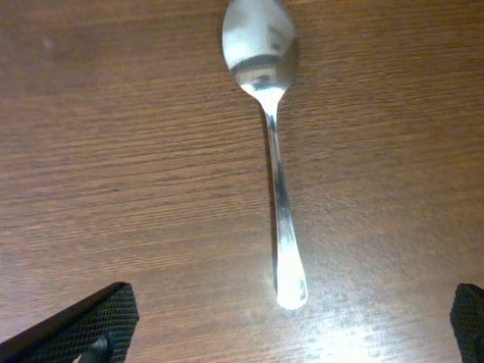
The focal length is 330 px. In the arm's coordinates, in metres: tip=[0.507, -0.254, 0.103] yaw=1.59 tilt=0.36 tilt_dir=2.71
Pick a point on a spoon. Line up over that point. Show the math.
Spoon: at (260, 42)
Where the gripper would land: (262, 216)
Error right in the picture ~ -0.001 m
Error up in the picture ~ 0.099 m
Picture right, in the arm's axes = (cos(yaw), sin(yaw)) = (cos(1.59), sin(1.59)) = (-0.019, 1.000)
Picture up, in the arm's axes = (-sin(yaw), cos(yaw)) = (-1.000, -0.019)
Move = error right * picture right + error up * picture up = -0.001 * (-0.019, 1.000) + 0.099 * (-1.000, -0.019) = (-0.099, -0.003) m
Target = tip + move = (0.507, -0.254) + (-0.099, -0.003) = (0.408, -0.257) m
Length of the move = sqrt((-0.099)**2 + (-0.003)**2) = 0.099 m
Lined up to begin with (within 0.02 m)? 0.099 >= 0.02, so no
